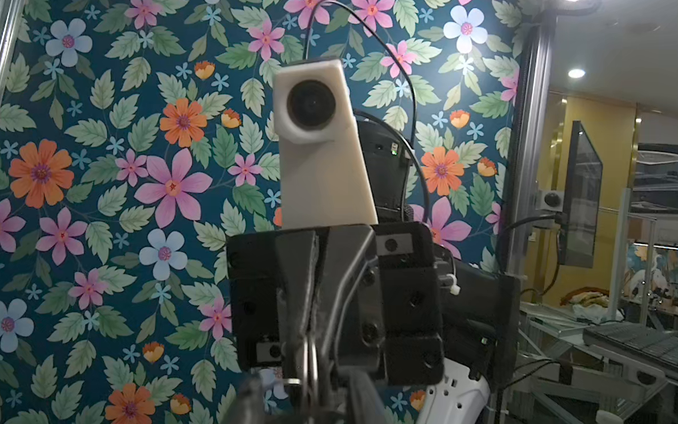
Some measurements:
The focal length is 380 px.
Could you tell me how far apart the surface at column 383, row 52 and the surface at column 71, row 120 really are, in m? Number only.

0.615

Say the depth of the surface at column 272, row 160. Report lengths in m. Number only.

0.726

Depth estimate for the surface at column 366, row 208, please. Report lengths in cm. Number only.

20.9

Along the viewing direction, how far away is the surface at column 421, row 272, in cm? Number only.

19.7

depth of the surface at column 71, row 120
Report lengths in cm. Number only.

68.0

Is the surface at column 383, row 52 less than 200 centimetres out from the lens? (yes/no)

Yes.

